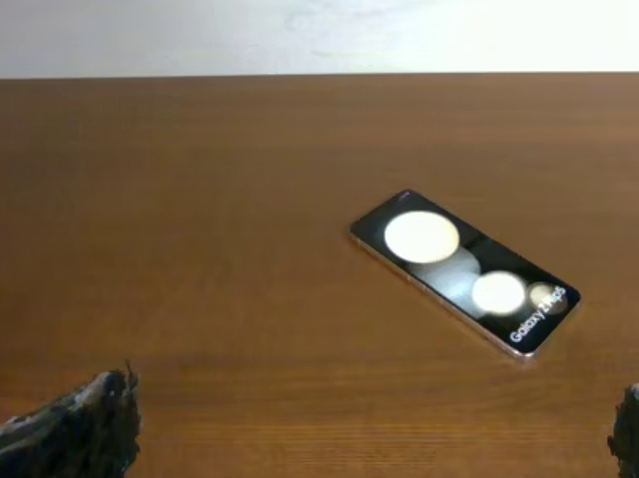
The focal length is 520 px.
Is it more than 30 inches from the camera to pixel (322, 34)? (yes/no)
Answer: no
Which object has the greater depth, pixel (80, 241) or pixel (365, 331)?
Answer: pixel (80, 241)
Which of the two, pixel (352, 456) or pixel (205, 287), is further from the camera?
Answer: pixel (205, 287)
How far does pixel (80, 317) lie from the point of view of this shot? Give it in inches. Leave out the unit.
Answer: 14.6
What's the z-distance of pixel (221, 276) from the camera? Give it in inches. Leave out the unit.
Answer: 15.2
How far is pixel (80, 317) located from pixel (322, 34)? Give it in inches. Leave out the unit.
Answer: 14.8
